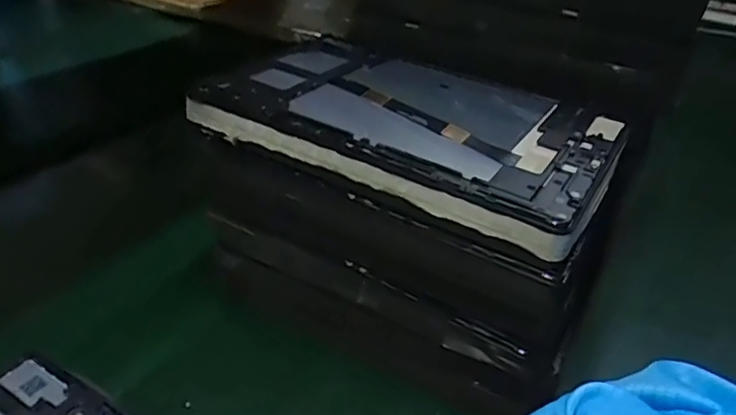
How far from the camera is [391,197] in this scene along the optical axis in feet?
1.015

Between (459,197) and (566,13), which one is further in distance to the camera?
(566,13)

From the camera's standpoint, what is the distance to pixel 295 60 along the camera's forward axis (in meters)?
0.425

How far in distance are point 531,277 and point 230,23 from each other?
893mm

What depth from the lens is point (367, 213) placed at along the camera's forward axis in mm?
321

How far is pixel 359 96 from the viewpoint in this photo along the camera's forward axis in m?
0.368

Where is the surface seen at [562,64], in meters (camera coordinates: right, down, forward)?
(0.140, -0.103, 0.414)

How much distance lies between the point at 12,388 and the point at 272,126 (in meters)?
0.191

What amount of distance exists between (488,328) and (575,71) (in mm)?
201

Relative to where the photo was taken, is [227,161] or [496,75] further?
[496,75]

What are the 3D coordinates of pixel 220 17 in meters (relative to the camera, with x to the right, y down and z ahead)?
(-0.265, -0.341, 1.041)

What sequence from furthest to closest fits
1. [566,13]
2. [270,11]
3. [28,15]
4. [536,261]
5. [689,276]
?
[28,15] → [270,11] → [689,276] → [566,13] → [536,261]

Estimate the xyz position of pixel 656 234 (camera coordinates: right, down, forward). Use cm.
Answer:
(28.6, 2.7, 57.1)

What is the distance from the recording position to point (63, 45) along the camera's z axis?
4.396ft

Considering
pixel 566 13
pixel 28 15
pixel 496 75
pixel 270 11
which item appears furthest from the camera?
pixel 28 15

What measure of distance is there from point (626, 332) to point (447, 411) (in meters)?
0.316

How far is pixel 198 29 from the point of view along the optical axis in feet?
3.705

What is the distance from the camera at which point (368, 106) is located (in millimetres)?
361

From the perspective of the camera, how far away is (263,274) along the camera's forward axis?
40.3 centimetres

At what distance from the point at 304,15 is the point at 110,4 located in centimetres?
42.0

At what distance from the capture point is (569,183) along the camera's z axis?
0.971ft

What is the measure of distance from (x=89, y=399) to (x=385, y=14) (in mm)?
332

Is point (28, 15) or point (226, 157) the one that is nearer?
point (226, 157)
